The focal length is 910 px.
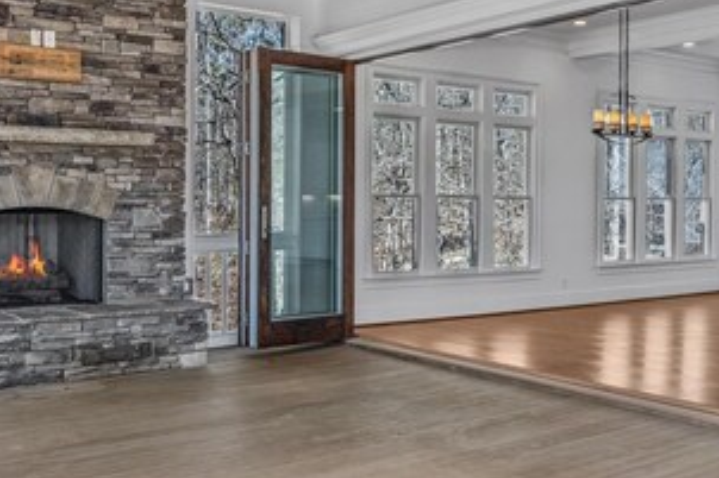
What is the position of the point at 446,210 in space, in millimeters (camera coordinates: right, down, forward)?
(888, -298, 9302)

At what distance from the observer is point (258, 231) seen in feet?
23.6

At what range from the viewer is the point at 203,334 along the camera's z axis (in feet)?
22.0

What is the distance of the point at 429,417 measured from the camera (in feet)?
16.8

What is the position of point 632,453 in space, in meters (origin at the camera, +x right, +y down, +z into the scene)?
(1.31, 1.02, 4.43)

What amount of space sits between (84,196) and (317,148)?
2.06 m

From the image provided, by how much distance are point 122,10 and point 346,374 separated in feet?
10.4

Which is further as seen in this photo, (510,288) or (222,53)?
(510,288)

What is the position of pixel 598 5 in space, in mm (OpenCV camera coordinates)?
(1427, -1393, 5371)

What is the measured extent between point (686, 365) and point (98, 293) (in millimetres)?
4335

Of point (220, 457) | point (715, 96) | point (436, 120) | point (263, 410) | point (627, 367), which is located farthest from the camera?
point (715, 96)

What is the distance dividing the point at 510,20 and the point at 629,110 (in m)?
4.51

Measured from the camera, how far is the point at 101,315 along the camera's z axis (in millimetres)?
6212

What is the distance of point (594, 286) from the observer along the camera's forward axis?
34.6 ft

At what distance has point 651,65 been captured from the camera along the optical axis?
1108 cm

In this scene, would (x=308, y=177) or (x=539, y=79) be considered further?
(x=539, y=79)

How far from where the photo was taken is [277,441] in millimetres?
4622

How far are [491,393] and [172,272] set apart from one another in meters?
2.69

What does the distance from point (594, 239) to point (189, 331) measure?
219 inches

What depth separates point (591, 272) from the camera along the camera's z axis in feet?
34.5

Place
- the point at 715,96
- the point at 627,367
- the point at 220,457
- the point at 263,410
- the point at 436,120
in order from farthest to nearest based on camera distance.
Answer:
the point at 715,96, the point at 436,120, the point at 627,367, the point at 263,410, the point at 220,457

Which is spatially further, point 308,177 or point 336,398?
point 308,177

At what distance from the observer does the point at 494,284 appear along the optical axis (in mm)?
9632
